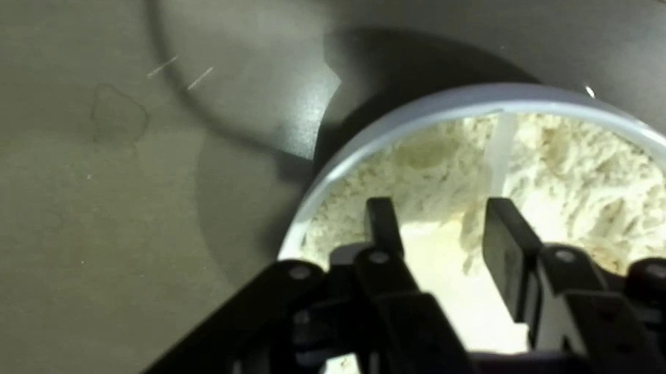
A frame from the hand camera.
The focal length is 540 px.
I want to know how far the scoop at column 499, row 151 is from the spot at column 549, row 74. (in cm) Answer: 6.9
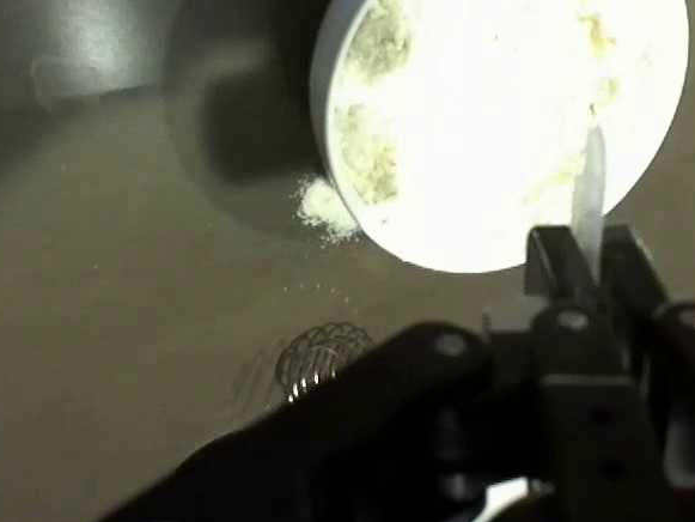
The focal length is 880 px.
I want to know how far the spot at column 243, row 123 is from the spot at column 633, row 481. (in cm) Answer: 31.6
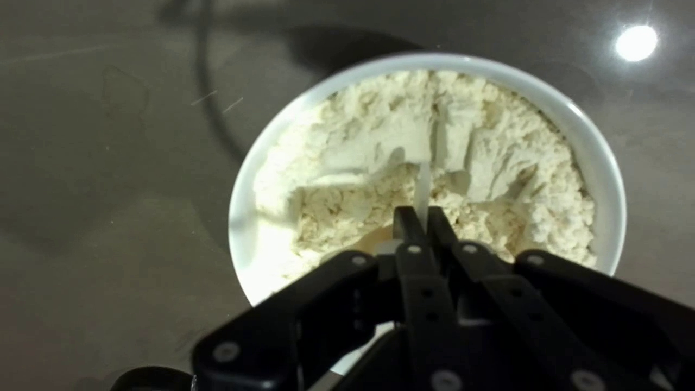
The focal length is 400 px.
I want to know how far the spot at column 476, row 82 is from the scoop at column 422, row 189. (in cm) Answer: 4.8
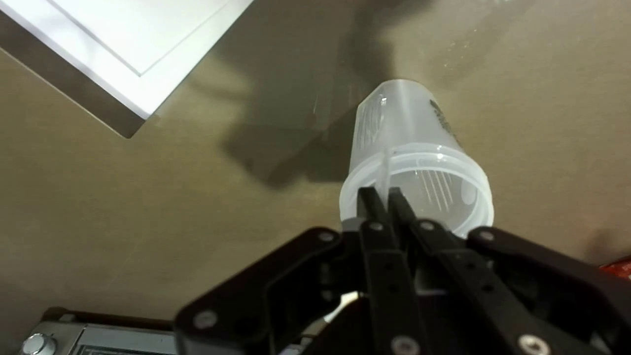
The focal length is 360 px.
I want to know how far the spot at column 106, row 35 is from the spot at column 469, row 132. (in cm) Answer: 32.5
